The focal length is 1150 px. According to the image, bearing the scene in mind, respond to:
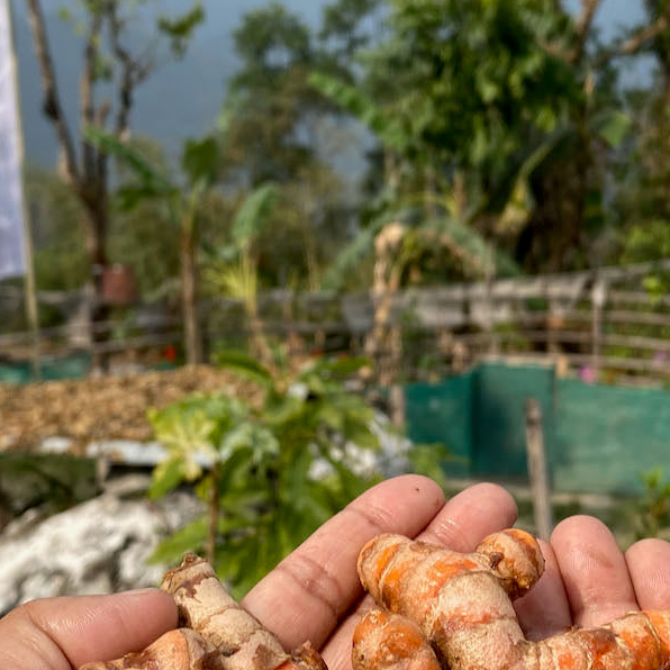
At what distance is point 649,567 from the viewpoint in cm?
214

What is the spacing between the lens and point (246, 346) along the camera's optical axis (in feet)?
40.2

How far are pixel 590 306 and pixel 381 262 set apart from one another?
247 centimetres

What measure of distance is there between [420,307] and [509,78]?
2817mm

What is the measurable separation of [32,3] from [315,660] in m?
17.1

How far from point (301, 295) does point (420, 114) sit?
2884mm

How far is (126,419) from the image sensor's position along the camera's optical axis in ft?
22.9

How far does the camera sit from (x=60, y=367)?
39.4 feet

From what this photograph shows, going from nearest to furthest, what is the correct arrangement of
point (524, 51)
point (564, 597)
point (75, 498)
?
point (564, 597)
point (75, 498)
point (524, 51)

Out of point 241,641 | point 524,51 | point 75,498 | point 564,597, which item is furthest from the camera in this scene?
point 524,51

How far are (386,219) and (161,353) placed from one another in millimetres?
2991

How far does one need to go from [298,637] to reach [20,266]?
9733 millimetres

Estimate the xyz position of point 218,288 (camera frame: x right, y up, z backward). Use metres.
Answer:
(-1.62, 0.63, -16.50)

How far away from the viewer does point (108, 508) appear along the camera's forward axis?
19.9 ft

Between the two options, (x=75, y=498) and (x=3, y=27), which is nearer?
(x=75, y=498)

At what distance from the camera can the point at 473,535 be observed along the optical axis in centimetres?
230

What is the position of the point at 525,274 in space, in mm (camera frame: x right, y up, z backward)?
(2460, 769, -14904)

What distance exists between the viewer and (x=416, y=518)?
2305mm

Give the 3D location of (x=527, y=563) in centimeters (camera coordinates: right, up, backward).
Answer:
(35, -42, -207)

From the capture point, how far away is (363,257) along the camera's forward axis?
45.9 feet

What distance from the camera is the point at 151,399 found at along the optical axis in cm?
751

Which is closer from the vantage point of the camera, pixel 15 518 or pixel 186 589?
pixel 186 589

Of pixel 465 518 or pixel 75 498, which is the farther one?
pixel 75 498
